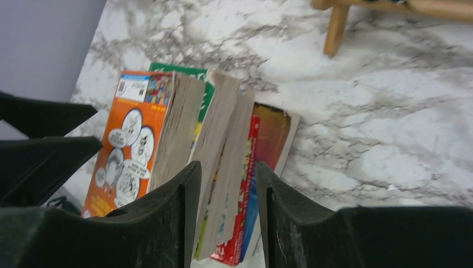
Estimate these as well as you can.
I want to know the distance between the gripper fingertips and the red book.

0.209 meters

